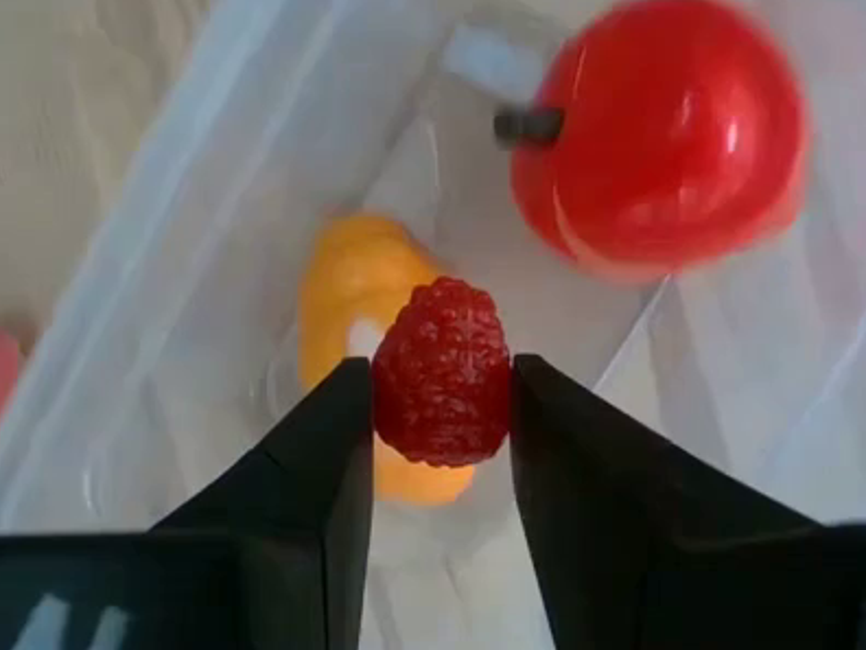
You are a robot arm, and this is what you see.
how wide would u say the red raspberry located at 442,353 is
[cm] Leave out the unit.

2

